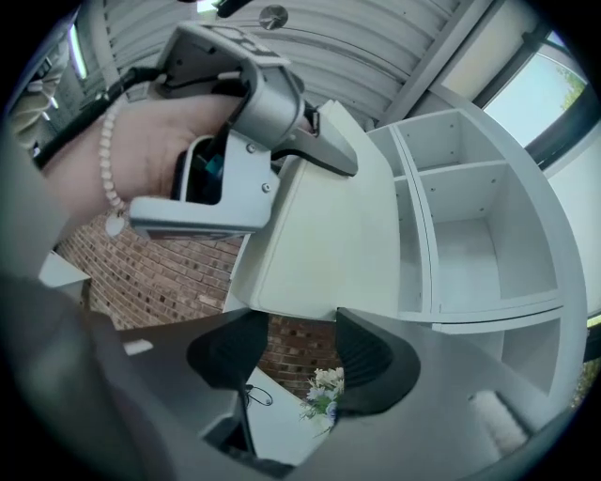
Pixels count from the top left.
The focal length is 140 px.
How far back from the lens is pixel (215, 252)?
(a) 16.0cm (b) 27.7cm (c) 83.2cm (d) 48.0cm
c
Can you tell how far pixel (328, 340) is from the camera?
(a) 80.4cm (b) 46.5cm
a
Find the distance between pixel (195, 157) and the camera.
(a) 7.4cm (b) 12.6cm
a
So which is further, pixel (429, 190) or pixel (260, 235)?
(a) pixel (260, 235) (b) pixel (429, 190)
b
Pixel (183, 305) — depth?
(a) 46.9cm (b) 67.2cm
b
Depth to pixel (288, 326), please.
(a) 143.0cm (b) 43.1cm (c) 78.5cm
c
